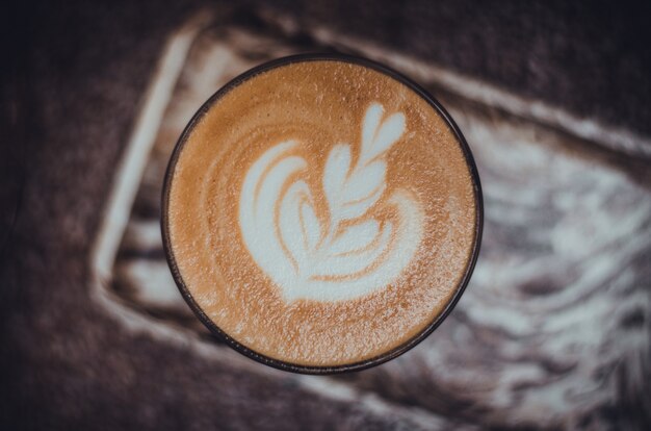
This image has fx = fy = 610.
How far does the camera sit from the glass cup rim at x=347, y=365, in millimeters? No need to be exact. 162 mm
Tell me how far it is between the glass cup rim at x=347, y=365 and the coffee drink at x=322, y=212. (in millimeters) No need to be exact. 41 mm
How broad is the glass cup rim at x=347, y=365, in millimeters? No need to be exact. 84 mm
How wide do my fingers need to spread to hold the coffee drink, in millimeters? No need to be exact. 83 mm
